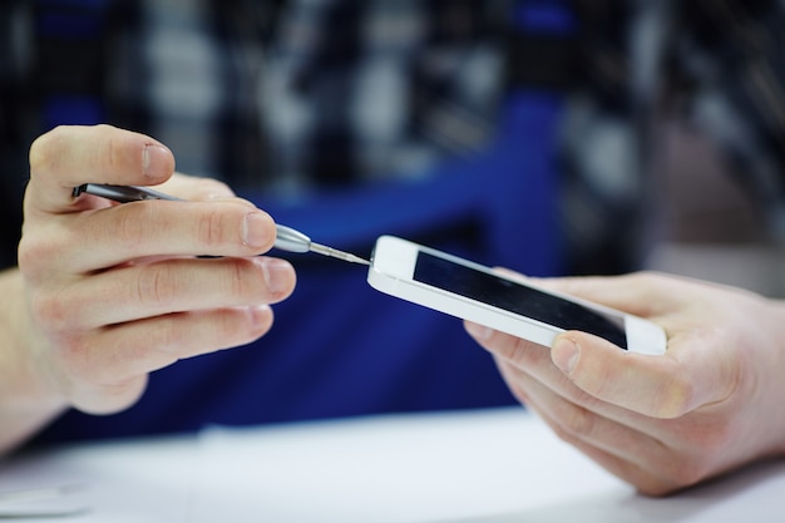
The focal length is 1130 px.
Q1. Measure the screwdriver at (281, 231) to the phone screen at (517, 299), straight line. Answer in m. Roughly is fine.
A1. 0.09 meters

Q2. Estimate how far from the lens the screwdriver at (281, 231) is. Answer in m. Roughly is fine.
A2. 0.43 meters

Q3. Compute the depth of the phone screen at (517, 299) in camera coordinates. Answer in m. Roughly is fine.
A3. 0.43 meters

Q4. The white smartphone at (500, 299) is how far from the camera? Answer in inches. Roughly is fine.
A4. 17 inches

